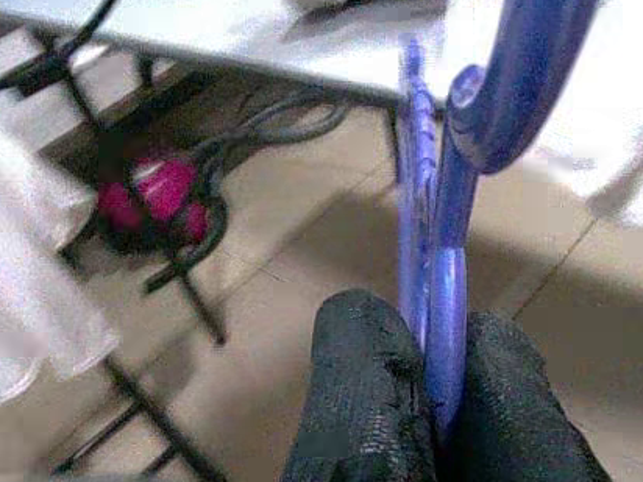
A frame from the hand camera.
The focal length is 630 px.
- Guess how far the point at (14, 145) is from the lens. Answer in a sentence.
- The point at (14, 145) lies at roughly 25.3 in from the camera.
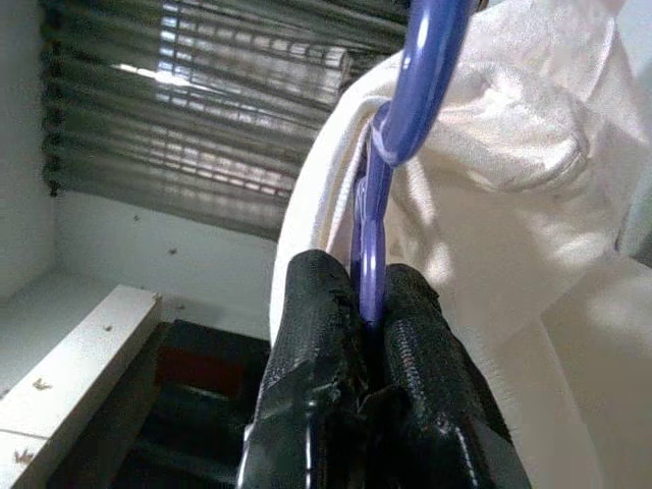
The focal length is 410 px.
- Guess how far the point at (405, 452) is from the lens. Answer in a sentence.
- The point at (405, 452) lies at roughly 2.3 in from the camera.
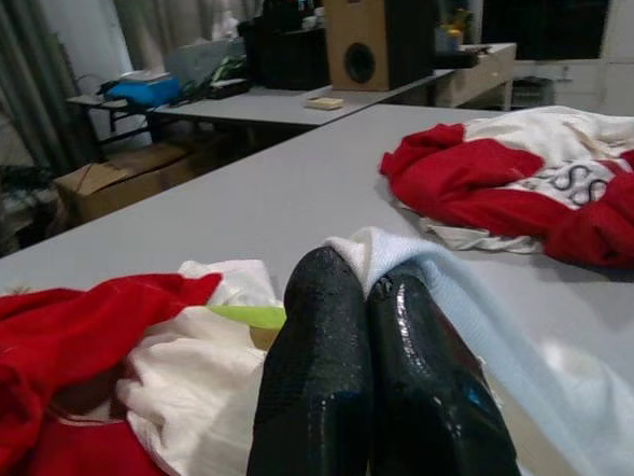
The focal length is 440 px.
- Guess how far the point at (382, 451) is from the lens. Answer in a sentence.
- The point at (382, 451) lies at roughly 2.5 in from the camera.
